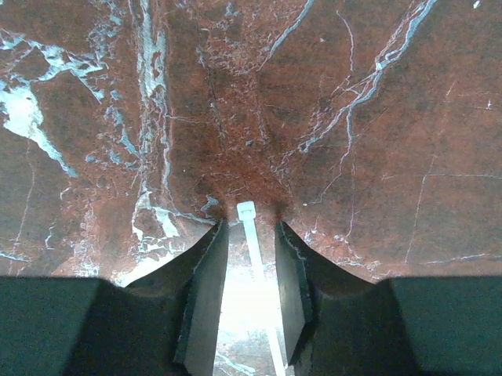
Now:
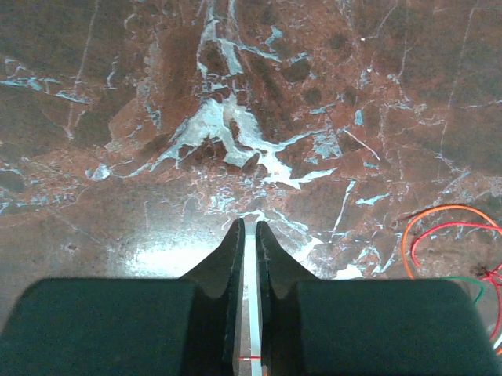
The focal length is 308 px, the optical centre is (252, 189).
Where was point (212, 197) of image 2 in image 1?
hidden
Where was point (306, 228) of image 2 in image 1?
[252, 370]
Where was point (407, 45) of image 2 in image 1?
[354, 208]
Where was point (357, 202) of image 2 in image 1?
hidden
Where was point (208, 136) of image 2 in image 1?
hidden
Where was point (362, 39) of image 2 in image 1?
[305, 205]
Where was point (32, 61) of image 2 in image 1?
out of view
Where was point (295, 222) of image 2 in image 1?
[240, 365]
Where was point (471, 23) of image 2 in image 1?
[424, 189]
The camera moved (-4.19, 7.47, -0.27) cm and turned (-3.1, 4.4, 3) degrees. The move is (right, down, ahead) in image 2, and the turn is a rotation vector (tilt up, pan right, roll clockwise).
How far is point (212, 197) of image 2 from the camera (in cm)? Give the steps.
In image 1: hidden, so can't triangulate
Estimated depth ≈ 17.4 cm
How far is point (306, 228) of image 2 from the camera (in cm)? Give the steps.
In image 1: (252, 370)
Lens distortion: small
With the camera's turn undone = (252, 370) rotated by (3.1, -4.4, -3) degrees = (237, 349)
Disparity in y = 349 - 228 = 121 px
Pixels from centre = 349 - 189 = 160 px
Depth = (focal length × move down - pixels from centre × move ahead) / disparity = (308 × 7.47 - 160 × (-0.27)) / 121 = (2300.76 - (-43.2)) / 121 = 2343.96 / 121 = 19.4 cm
